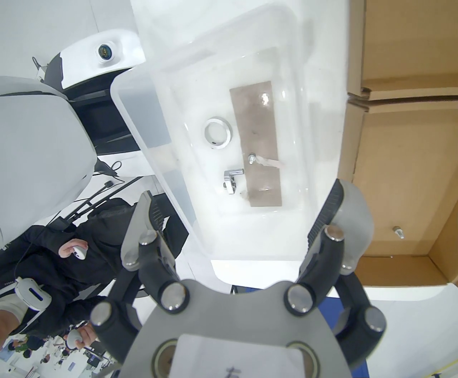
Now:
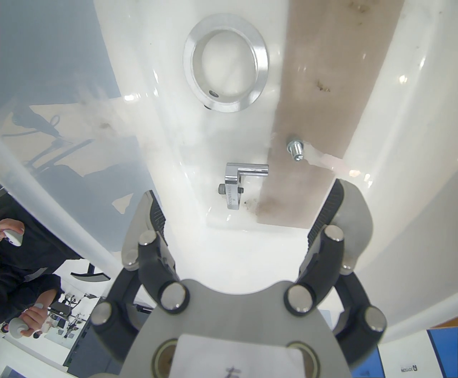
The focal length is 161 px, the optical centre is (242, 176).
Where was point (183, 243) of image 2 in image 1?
[208, 229]
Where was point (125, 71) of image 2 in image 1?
[181, 139]
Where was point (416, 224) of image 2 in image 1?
hidden
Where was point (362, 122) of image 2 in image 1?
[278, 143]
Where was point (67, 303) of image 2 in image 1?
hidden
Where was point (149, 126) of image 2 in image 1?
[189, 158]
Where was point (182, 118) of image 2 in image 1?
[202, 153]
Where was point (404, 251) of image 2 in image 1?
hidden
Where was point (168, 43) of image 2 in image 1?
[196, 129]
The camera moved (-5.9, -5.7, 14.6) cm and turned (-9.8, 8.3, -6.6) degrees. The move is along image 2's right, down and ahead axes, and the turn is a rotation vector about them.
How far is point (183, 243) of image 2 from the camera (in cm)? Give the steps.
Match in image 1: (208, 229)
Lens distortion: small
Corrected for the turn = (208, 229) rotated by (9.8, -8.3, 6.6) degrees = (180, 196)
Disparity in y = 196 - 243 = -47 px
Pixels from centre = 196 - 176 = 20 px
Depth = (focal length * move down - pixels from centre * move ahead) / disparity = (161 * (-5.7) - 20 * 14.6) / (-47) = (-917.7 - 292) / (-47) = -1209.7 / (-47) = 25.7 cm
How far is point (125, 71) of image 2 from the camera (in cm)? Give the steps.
Match in image 1: (181, 139)
Lens distortion: small
Corrected for the turn = (181, 139) rotated by (9.8, -8.3, 6.6) degrees = (155, 95)
Disparity in x = 155 - 125 = 30 px
Pixels from centre = 155 - 242 = -87 px
Depth = (focal length * move right - pixels from centre * move ahead) / disparity = (161 * (-5.9) - (-87) * 14.6) / 30 = (-949.9 - (-1270.2)) / 30 = 320.3 / 30 = 10.7 cm
